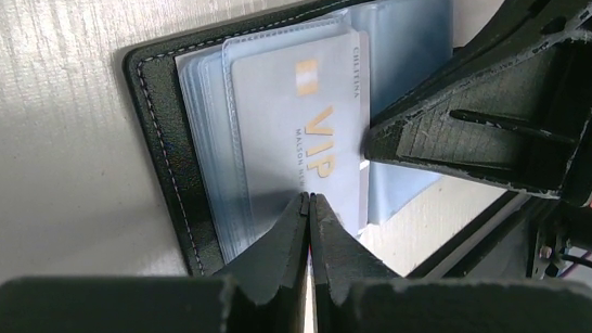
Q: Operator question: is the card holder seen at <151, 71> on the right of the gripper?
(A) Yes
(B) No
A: B
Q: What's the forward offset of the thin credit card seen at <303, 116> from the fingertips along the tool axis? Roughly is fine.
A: 18 mm.
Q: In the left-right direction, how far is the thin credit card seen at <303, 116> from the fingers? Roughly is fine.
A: Left by 1 mm.
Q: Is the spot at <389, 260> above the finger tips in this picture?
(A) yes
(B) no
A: B
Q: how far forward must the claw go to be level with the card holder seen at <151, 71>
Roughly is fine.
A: 6 mm.
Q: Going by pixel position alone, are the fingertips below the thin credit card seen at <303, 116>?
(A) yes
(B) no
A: A
